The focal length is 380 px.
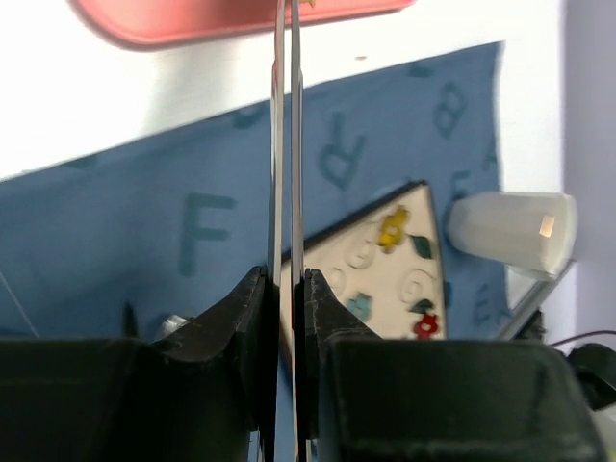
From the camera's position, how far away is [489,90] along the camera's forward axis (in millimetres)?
466

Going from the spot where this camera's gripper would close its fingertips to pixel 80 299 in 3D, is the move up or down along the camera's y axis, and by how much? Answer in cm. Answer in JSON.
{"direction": "down", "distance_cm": 2.1}

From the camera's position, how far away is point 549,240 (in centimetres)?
36.2

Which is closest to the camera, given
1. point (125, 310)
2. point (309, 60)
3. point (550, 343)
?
point (125, 310)

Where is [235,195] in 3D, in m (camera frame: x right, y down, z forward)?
(-0.046, -0.028, 0.268)

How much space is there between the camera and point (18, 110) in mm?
186

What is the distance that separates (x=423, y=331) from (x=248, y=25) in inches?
14.05

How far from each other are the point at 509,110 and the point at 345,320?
1.781ft

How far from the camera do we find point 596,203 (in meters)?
0.717

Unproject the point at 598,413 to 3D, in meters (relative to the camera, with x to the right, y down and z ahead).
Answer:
(0.433, 0.260, 0.544)

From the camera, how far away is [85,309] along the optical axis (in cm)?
21.7

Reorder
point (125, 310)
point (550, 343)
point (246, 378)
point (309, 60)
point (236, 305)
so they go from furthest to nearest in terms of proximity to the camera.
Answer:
point (550, 343) > point (309, 60) > point (125, 310) > point (236, 305) > point (246, 378)

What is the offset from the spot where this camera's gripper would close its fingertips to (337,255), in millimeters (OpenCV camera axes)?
(37, 1, 177)

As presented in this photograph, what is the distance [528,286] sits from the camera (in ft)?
2.146

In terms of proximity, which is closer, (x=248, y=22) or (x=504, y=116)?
(x=248, y=22)

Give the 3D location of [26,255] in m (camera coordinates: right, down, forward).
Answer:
(-0.144, 0.011, 0.196)

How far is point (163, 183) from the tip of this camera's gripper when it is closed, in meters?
0.127

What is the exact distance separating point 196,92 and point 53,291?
145 millimetres

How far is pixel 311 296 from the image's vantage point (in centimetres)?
11.0

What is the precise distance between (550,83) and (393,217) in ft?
1.452

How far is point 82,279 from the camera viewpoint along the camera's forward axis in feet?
0.703

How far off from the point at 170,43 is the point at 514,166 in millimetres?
509

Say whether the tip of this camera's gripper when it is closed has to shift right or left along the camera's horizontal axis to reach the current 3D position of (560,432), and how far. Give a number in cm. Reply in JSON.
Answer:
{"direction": "right", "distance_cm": 2.6}

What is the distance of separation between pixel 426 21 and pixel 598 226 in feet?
2.003

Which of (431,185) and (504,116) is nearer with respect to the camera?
(431,185)

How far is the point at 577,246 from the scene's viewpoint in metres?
0.777

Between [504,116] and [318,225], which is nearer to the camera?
[318,225]
